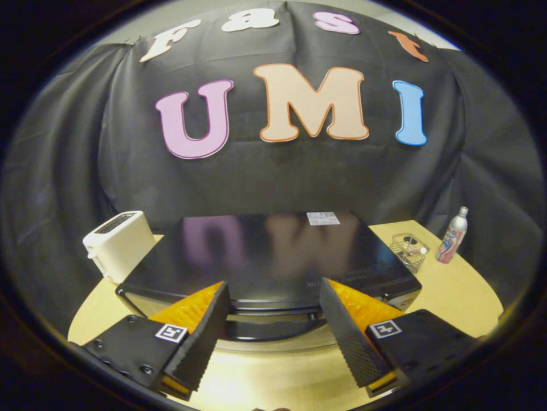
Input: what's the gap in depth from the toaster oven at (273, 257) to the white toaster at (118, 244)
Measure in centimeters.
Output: 12.9 centimetres
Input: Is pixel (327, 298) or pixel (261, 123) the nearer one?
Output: pixel (327, 298)
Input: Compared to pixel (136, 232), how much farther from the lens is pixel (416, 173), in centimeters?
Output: 15.0 centimetres
